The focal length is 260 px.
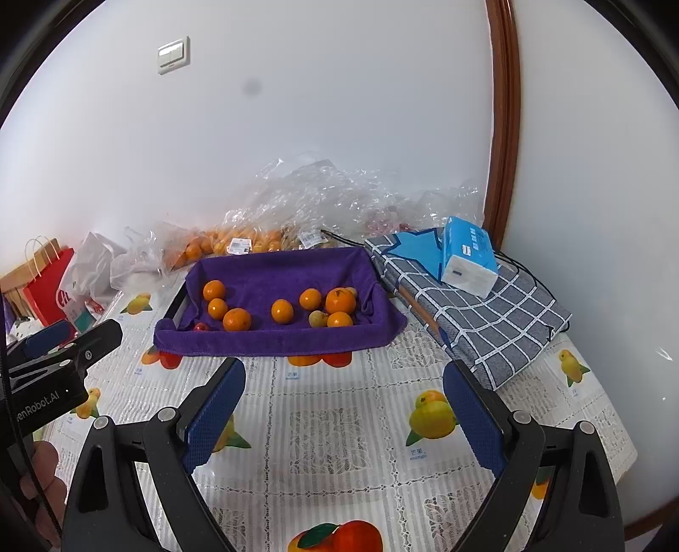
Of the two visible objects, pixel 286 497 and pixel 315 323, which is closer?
pixel 286 497

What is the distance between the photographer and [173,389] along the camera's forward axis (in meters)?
0.274

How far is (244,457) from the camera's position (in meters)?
0.214

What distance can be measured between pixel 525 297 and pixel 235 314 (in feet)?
1.512

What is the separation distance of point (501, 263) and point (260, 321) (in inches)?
18.26

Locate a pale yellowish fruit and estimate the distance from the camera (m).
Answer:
(317, 319), 0.349 m

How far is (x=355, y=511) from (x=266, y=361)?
0.709 feet

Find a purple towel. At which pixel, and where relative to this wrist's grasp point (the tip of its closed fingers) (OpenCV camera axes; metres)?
[280,272], offset (-0.121, -0.068, 0.349)

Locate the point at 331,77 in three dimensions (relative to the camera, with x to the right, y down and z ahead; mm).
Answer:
(-29, -466, 436)

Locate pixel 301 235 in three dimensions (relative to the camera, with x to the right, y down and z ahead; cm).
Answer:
(-9.0, -11.0, 52.6)

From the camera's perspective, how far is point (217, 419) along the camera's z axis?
0.081m

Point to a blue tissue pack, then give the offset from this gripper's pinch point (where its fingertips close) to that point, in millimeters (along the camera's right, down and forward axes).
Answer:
[467, 255], offset (189, -89, 242)

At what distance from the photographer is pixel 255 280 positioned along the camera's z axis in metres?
0.463

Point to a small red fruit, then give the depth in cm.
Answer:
[200,326], 33.4 cm

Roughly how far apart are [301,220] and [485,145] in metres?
0.521

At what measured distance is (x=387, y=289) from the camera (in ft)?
1.449

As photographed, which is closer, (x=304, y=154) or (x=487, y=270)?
(x=487, y=270)

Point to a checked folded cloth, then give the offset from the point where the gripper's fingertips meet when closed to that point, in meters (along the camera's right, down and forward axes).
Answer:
(480,306), offset (0.214, -0.010, 0.246)

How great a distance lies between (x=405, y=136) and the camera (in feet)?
1.737

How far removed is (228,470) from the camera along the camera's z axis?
199 millimetres

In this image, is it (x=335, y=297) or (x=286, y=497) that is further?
(x=335, y=297)

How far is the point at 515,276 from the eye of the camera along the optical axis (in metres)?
0.404
